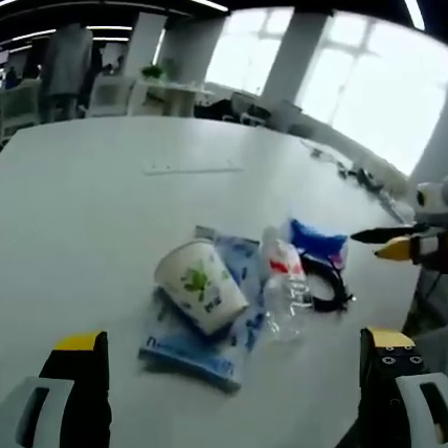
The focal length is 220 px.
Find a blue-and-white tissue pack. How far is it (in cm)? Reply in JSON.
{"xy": [172, 342], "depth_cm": 20.0}
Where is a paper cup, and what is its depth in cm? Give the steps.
Pixel: (193, 274)
Edge pixels: (173, 250), (234, 319)
Size in pixels = √((234 − 173)² + (319 − 250)²) = 92 px
Real size ≈ 8.7 cm
Distance = focal length × real size ÷ size in pixels = 220 × 8.7 ÷ 92 = 20.8 cm
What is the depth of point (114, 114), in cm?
169.7
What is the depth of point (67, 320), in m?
0.184
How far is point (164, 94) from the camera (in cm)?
318.3
